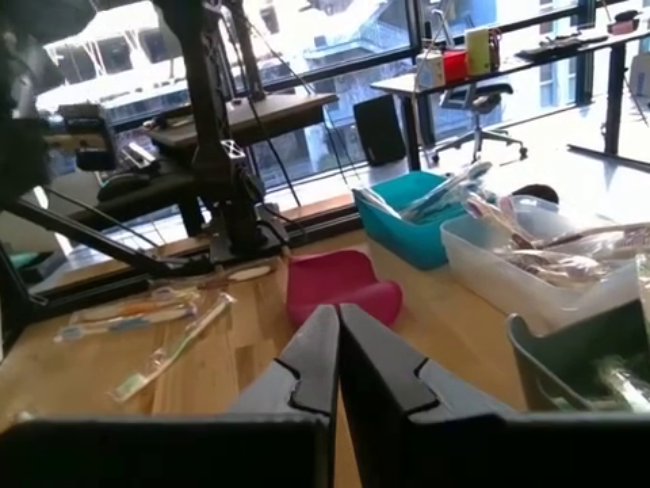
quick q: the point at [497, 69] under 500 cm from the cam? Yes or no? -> yes
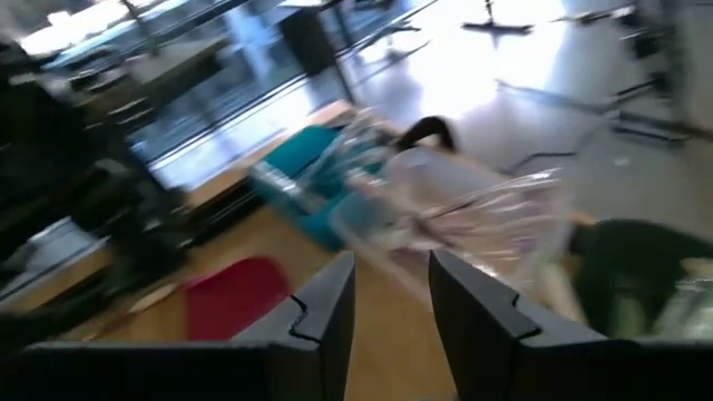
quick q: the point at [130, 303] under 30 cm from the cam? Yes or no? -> no
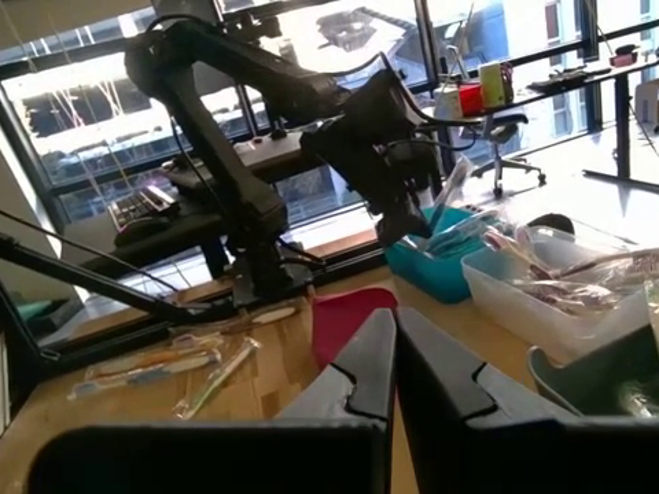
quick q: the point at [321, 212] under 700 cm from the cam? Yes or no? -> yes
